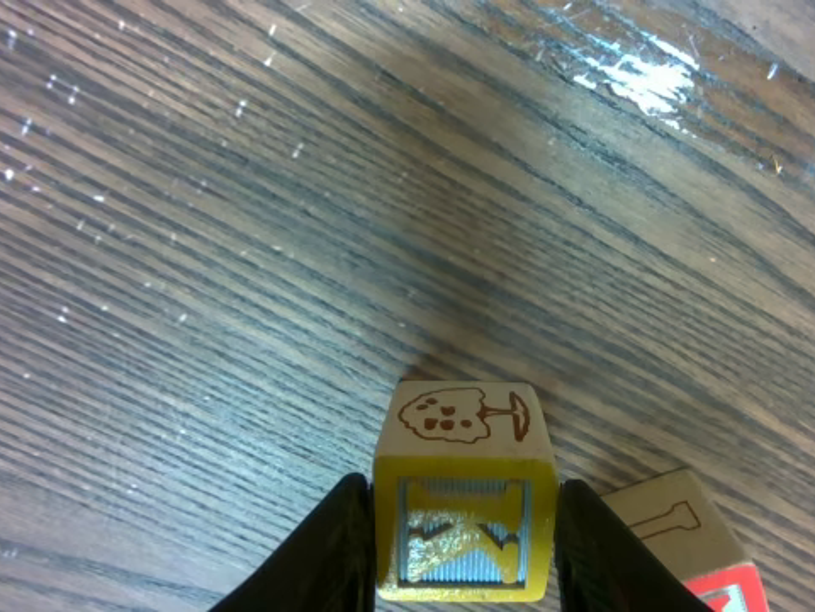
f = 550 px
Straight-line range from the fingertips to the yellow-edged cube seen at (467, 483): 0.8 centimeters.
